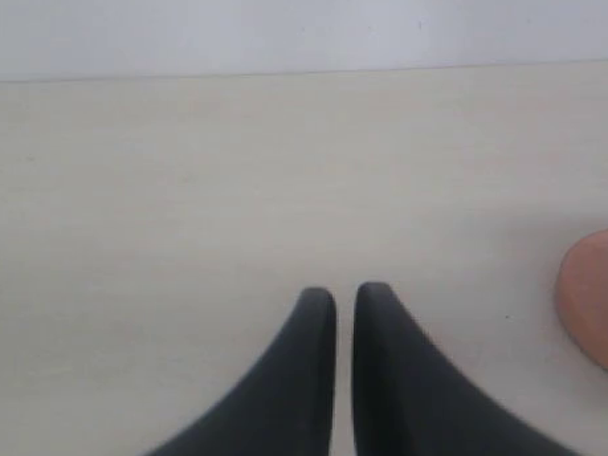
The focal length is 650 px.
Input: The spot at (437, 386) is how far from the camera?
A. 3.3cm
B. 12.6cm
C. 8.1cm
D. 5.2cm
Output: C
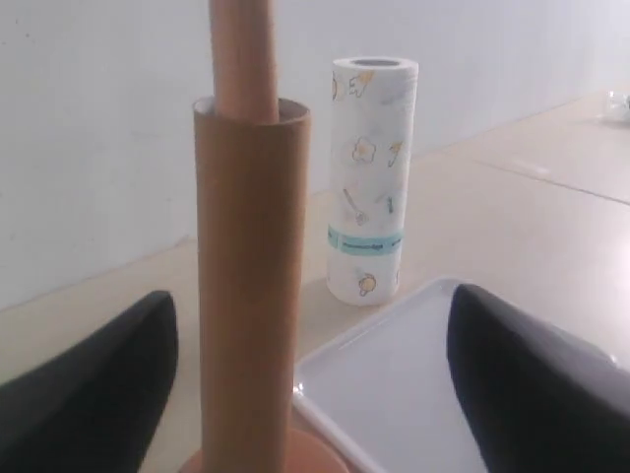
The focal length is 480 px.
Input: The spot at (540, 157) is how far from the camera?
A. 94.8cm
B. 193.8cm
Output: A
